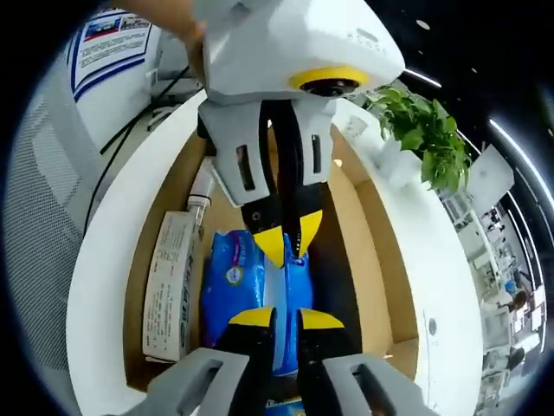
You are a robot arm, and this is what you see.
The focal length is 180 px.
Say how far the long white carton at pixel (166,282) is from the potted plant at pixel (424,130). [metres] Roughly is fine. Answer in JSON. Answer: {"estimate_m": 0.56}
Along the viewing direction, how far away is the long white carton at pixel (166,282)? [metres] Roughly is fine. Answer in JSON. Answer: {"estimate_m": 0.10}
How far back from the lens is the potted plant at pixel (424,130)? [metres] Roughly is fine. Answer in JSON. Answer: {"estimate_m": 0.32}
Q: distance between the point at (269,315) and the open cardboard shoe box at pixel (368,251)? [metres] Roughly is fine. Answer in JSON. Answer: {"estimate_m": 0.21}
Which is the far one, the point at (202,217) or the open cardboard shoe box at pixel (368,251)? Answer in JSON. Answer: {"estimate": "open cardboard shoe box at pixel (368,251)"}
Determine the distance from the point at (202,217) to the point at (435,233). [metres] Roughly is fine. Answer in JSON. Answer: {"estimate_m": 0.66}
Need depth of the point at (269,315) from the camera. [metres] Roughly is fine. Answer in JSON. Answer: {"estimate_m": 0.09}
